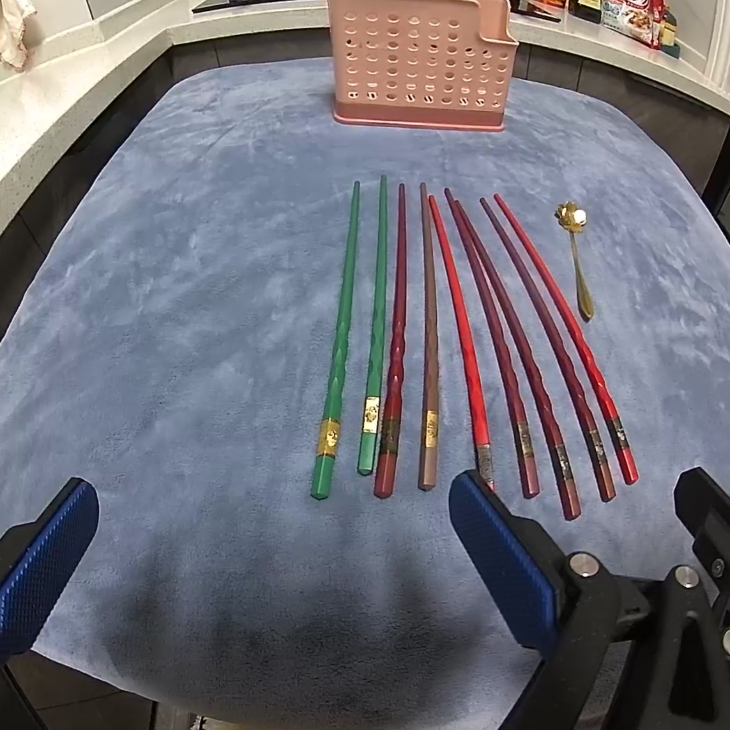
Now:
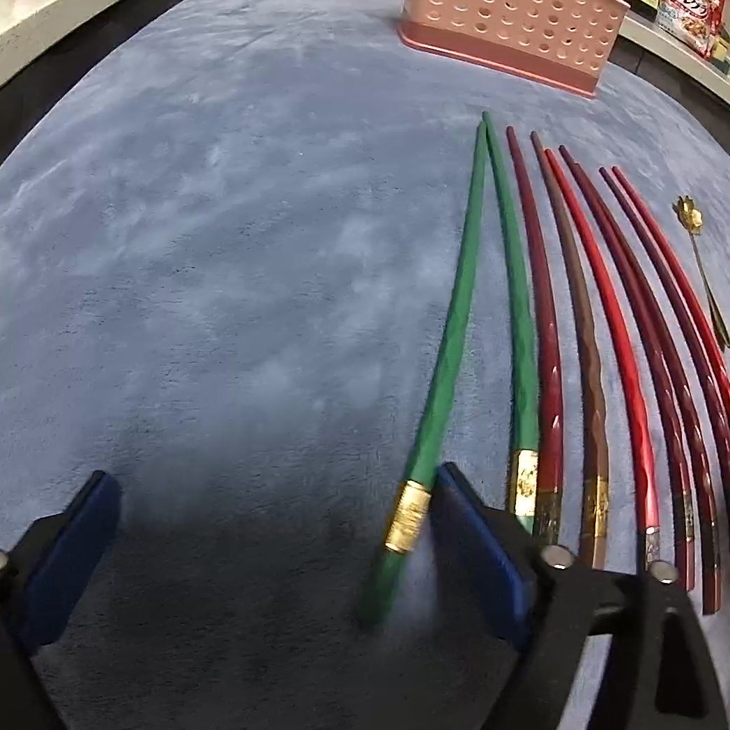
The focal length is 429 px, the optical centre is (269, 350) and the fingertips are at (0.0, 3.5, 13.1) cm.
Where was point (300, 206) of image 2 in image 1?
[244, 272]
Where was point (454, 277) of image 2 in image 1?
[336, 302]
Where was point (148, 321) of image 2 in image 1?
[160, 347]
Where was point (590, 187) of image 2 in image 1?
[463, 218]
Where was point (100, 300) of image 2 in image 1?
[131, 338]
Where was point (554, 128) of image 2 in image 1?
[446, 174]
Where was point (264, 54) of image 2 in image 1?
[227, 152]
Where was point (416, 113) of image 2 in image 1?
[330, 190]
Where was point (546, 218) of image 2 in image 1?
[415, 251]
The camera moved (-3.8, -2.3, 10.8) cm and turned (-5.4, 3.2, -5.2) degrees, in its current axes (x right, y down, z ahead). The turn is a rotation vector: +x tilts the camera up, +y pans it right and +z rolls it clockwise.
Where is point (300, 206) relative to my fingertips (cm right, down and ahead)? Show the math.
In image 1: (244, 272)
Lens distortion: small
With the camera's turn undone = (244, 272) rotated by (5.4, -3.2, 5.2) degrees = (228, 226)
Disparity in x = 228 - 300 = -72 px
Pixels from centre = 228 - 269 = -41 px
Depth = (focal length * move right - pixels from centre * move ahead) / disparity = (429 * (-3.8) - (-41) * 10.8) / (-72) = (-1630.2 - (-442.8)) / (-72) = -1187.4 / (-72) = 16.5 cm
Right of the camera: about 1.2 cm
Down from the camera: about -5.8 cm
Offset = (right, down, depth) - fingertips = (1.2, -5.8, 16.5) - (0.0, 3.5, 13.1) = (1.2, -9.3, 3.4) cm
Between the fingers? no
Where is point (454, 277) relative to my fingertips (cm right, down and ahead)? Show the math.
In image 1: (336, 302)
Lens distortion: too large to triangulate
Estimated depth: about 14.4 cm
Right of the camera: about 6.7 cm
Down from the camera: about -2.6 cm
Offset = (right, down, depth) - fingertips = (6.7, -2.6, 14.4) - (0.0, 3.5, 13.1) = (6.7, -6.1, 1.3) cm
Between the fingers? no
